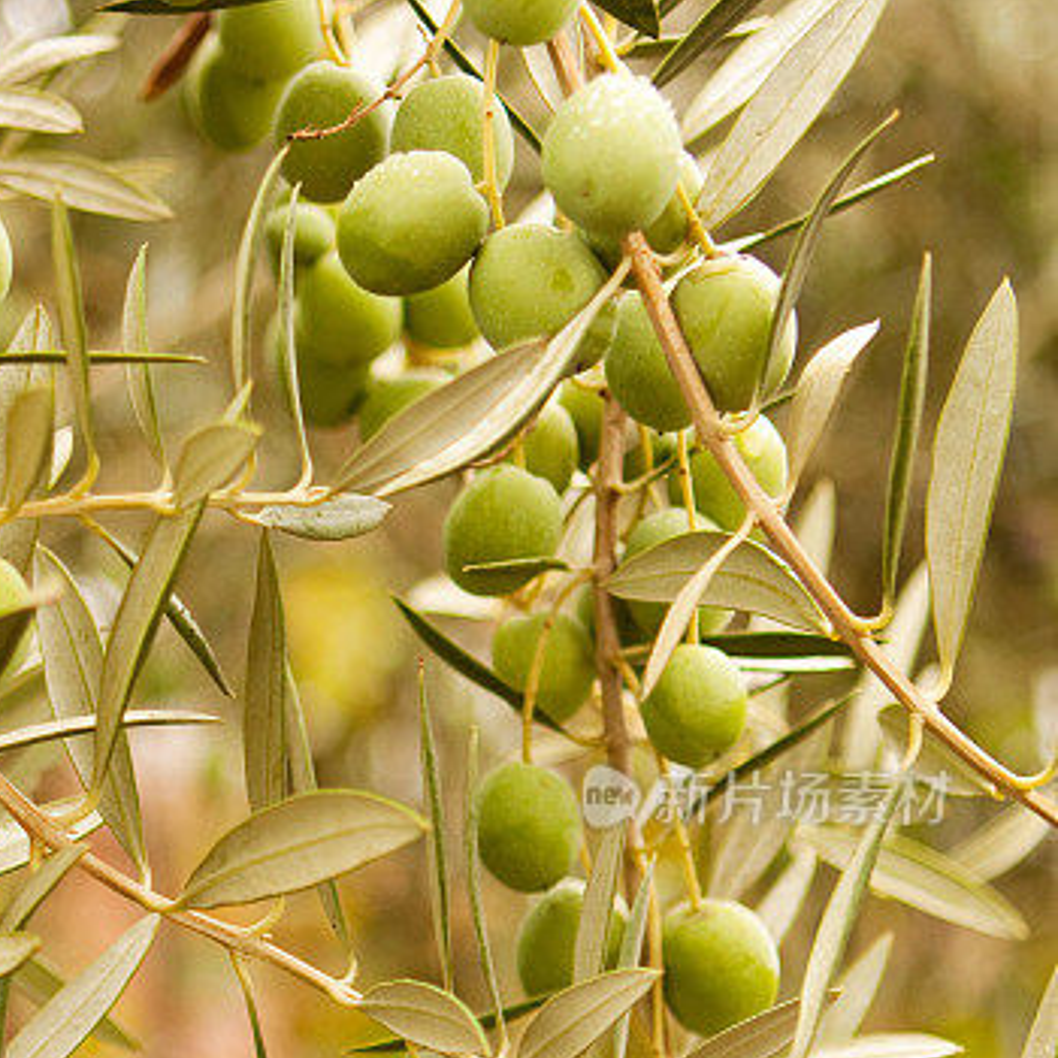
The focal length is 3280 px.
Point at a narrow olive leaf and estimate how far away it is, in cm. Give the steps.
Location: (968, 467)
Opposite edges: (944, 669), (1005, 282)
Apparent size = sqrt((1005 - 944)^2 + (669 - 282)^2) = 392 px
Real size: about 5.4 cm
Distance from the camera = focal length * real size / apparent size = 3280 * 5.4 / 392 = 45.2 cm
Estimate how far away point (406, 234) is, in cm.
43.5
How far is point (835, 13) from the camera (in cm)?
45.3
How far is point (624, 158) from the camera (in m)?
0.404
